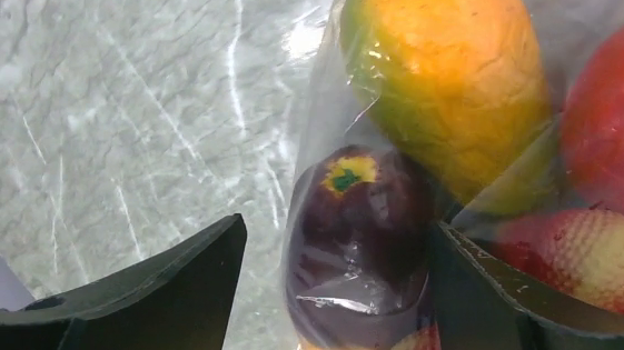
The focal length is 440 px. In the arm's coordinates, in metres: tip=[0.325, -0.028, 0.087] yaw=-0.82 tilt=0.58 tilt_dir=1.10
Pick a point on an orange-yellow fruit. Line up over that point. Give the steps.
Orange-yellow fruit: at (439, 43)
Where the gripper would land: (333, 228)
Error right in the picture ≈ 0.030 m
Error up in the picture ≈ 0.060 m
Picture right, in the arm's axes = (cos(yaw), sin(yaw)) = (cos(-0.82), sin(-0.82)) = (0.682, -0.731)
Picture up, in the arm's axes = (-sin(yaw), cos(yaw)) = (0.731, 0.682)
Move = error right * picture right + error up * picture up = 0.030 * (0.682, -0.731) + 0.060 * (0.731, 0.682) = (0.064, 0.019) m
Goal = tip + move = (0.325, -0.028) + (0.064, 0.019) = (0.389, -0.009) m
Distance to move = sqrt(0.064^2 + 0.019^2) = 0.067 m
Lined up already (within 0.02 m)? 0.067 >= 0.02, so no
